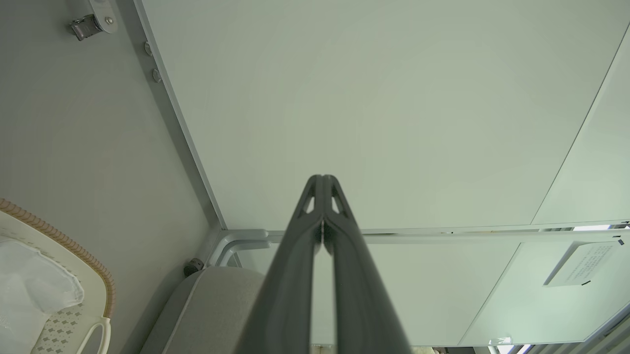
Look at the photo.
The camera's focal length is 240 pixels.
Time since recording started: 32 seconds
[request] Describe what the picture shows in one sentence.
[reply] A closed, empty gripper points toward large pale panels with a metal frame, with a white basket with a tan rim at the lower left and a rounded grey object at the bottom.
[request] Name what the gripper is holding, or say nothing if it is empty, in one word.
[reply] Nothing
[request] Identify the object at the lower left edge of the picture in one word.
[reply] Basket
[request] Depth order question: does point column 481, row 114 come after the spot at pixel column 580, row 264 going away from the camera? (yes/no)
[reply] no
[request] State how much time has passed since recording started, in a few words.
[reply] 32 seconds
[request] Could you figure out which of point column 189, row 245 and point column 211, row 52 is farther away?
[reply] point column 189, row 245
